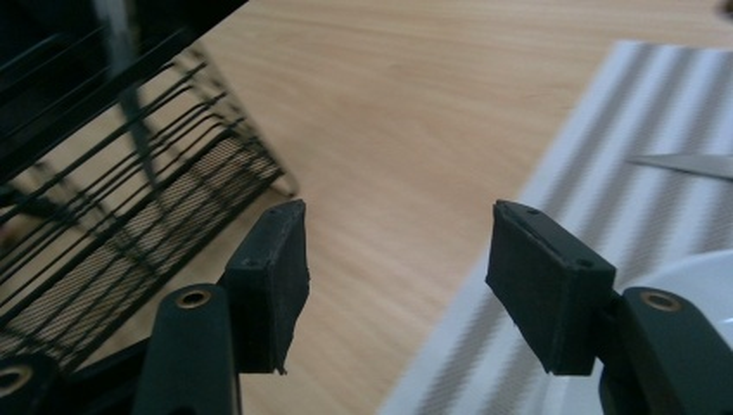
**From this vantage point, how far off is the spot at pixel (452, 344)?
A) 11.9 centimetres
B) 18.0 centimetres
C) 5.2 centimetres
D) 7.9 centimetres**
B)

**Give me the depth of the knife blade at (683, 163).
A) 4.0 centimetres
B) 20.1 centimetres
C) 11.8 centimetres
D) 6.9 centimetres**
B)

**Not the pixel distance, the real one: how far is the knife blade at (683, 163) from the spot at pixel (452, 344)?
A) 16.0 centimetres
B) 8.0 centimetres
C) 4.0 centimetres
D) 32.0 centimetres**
A)

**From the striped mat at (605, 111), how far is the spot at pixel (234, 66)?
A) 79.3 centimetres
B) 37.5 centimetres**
B)

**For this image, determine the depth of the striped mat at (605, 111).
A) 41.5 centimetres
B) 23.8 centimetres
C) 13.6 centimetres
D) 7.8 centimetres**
B)

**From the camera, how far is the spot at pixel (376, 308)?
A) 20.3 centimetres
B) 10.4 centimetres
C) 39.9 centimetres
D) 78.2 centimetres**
A)

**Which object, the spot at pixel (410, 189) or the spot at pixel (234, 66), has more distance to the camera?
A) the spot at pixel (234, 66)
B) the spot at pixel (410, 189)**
A)

